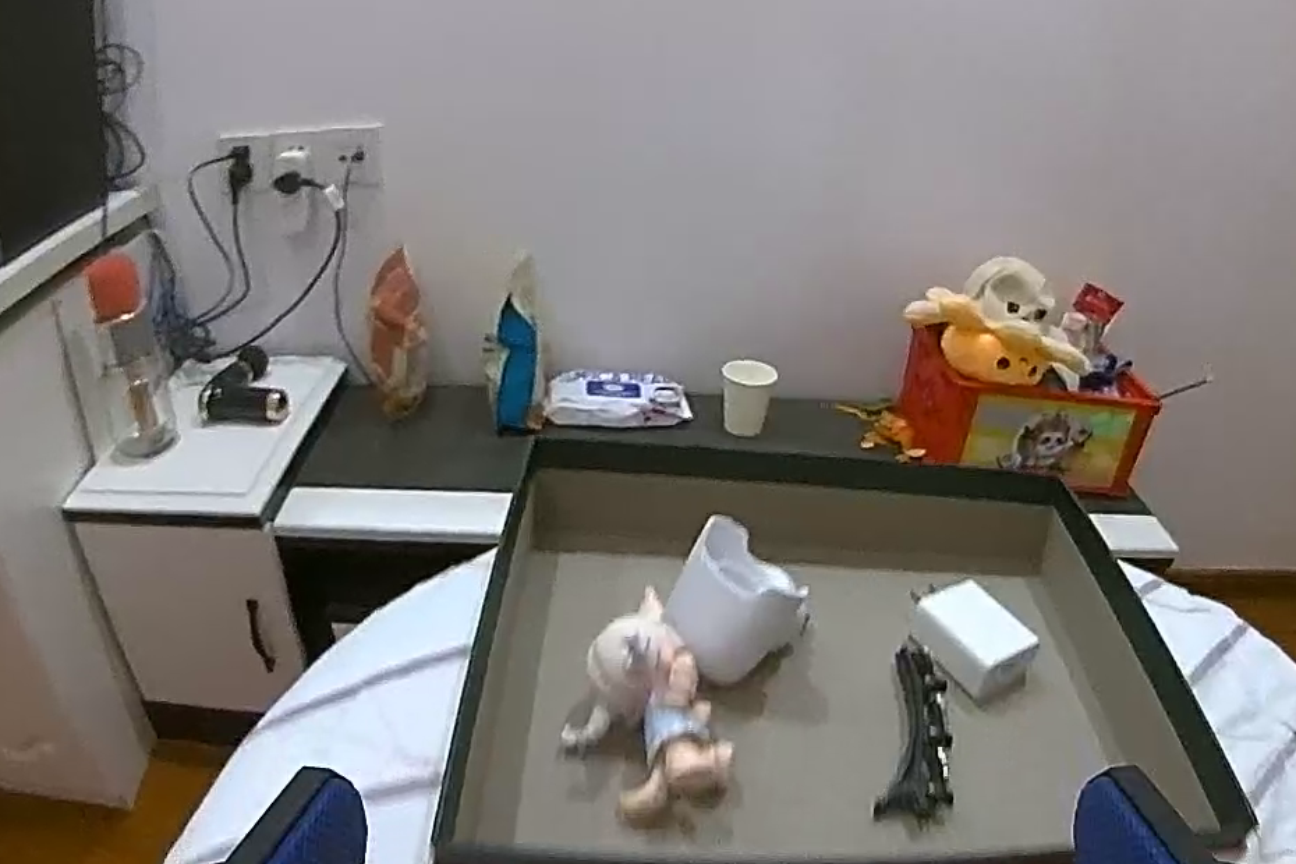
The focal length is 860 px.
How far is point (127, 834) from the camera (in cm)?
96.4
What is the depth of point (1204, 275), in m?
1.250
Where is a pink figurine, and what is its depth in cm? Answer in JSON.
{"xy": [644, 676], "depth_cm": 31.4}
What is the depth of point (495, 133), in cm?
105.1
